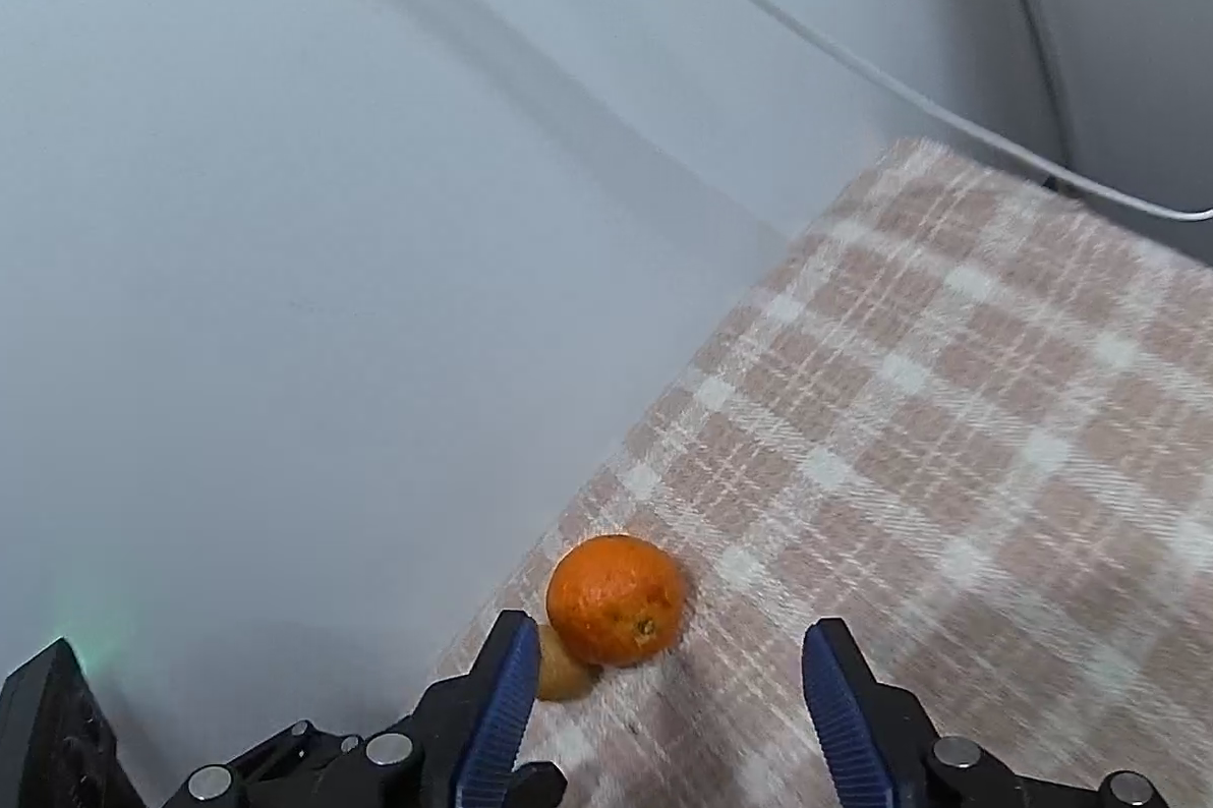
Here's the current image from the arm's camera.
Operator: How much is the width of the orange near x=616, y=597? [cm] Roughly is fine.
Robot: 4
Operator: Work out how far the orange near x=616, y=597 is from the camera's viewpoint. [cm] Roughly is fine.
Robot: 16
